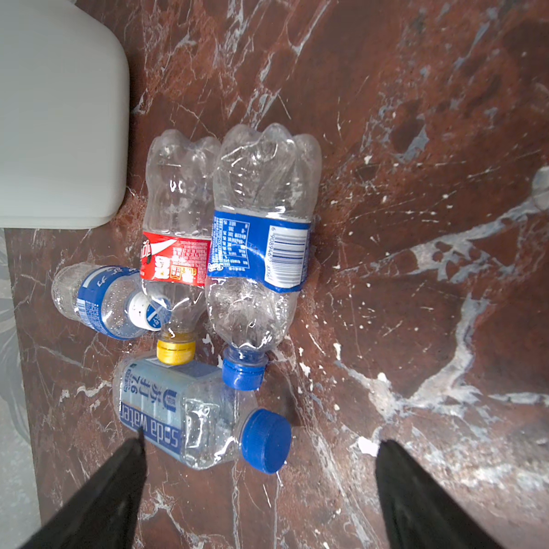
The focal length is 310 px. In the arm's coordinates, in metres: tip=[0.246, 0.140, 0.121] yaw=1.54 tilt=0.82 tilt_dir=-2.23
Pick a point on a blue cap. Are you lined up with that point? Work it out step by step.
Blue cap: at (266, 439)
Where the gripper would land if lowered vertically: (381, 365)
Gap right in the picture ~ -0.054 m
Gap up in the picture ~ -0.042 m
Picture right, in the arm's axes = (cos(yaw), sin(yaw)) = (cos(1.54), sin(1.54)) = (0.031, 1.000)
Picture up, in the arm's axes = (-sin(yaw), cos(yaw)) = (-1.000, 0.031)
Move = gap right * picture right + gap up * picture up = -0.054 * (0.031, 1.000) + (-0.042) * (-1.000, 0.031) = (0.040, -0.055) m
New position = tip + move = (0.246, 0.140) + (0.040, -0.055) = (0.286, 0.085) m
Distance to move = sqrt(0.040**2 + (-0.055)**2) = 0.068 m
Lined up (within 0.02 m)? 0.068 >= 0.02, so no
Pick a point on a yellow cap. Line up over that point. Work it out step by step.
Yellow cap: at (174, 353)
Where the gripper would land if lowered vertically: (381, 365)
Gap right in the picture ~ -0.139 m
Gap up in the picture ~ -0.007 m (measured in the arm's xy plane; from this camera angle, the point appears above the landing spot)
Picture right, in the arm's axes = (cos(yaw), sin(yaw)) = (cos(1.54), sin(1.54)) = (0.031, 1.000)
Picture up, in the arm's axes = (-sin(yaw), cos(yaw)) = (-1.000, 0.031)
Move = gap right * picture right + gap up * picture up = -0.139 * (0.031, 1.000) + (-0.007) * (-1.000, 0.031) = (0.003, -0.139) m
New position = tip + move = (0.246, 0.140) + (0.003, -0.139) = (0.249, 0.001) m
Distance to move = sqrt(0.003**2 + (-0.139)**2) = 0.139 m
Already lined up (within 0.02 m)? 0.139 >= 0.02, so no
